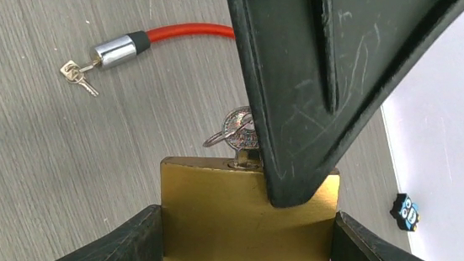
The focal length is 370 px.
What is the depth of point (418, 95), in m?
0.657
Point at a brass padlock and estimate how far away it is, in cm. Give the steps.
Pixel: (245, 247)
Opposite edges: (161, 190), (335, 210)
Apparent span = √((335 − 161)² + (210 − 190)²) = 175 px
Real span ≈ 6.5 cm
Depth = focal length × real span / apparent span = 370 × 6.5 / 175 = 13.7 cm
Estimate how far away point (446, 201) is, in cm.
67.1
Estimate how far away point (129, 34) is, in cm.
37.7
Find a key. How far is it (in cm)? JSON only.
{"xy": [72, 71], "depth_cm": 36.0}
